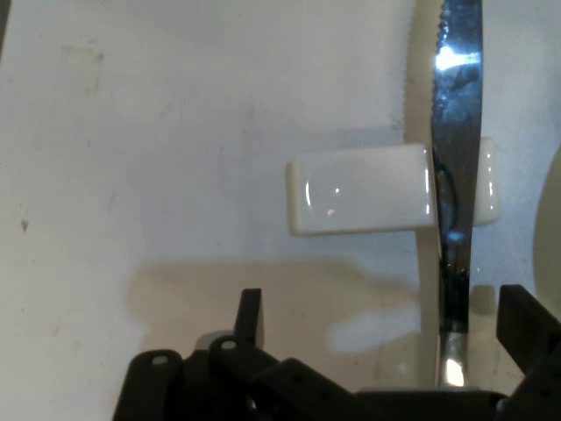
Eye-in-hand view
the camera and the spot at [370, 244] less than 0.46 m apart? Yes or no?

Yes

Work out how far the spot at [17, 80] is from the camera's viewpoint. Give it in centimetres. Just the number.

23.2

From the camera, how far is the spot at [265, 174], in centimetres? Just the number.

21.8

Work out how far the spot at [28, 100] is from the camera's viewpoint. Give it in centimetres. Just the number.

23.1

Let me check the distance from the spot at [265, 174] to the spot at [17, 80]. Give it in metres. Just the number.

0.116

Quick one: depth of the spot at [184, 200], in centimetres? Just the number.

22.1

